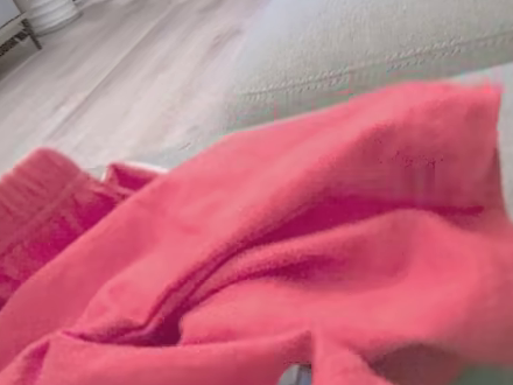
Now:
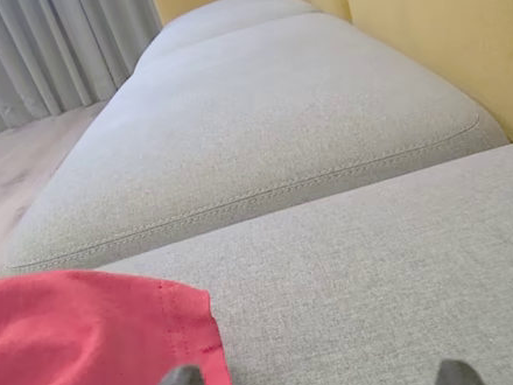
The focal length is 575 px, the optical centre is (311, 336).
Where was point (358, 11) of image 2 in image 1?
out of view
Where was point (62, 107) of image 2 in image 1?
out of view
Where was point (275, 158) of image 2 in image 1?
out of view
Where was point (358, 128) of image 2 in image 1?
out of view
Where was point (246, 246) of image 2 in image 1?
out of view
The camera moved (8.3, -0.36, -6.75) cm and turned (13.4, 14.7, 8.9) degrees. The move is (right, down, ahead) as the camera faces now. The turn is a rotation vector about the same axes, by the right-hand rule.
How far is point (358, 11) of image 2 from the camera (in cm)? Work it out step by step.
Match in image 1: out of view, so can't triangulate
Depth by eye ~ 125.8 cm
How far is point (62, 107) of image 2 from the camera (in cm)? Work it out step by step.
Match in image 1: out of view, so can't triangulate
Depth by eye ~ 339.4 cm
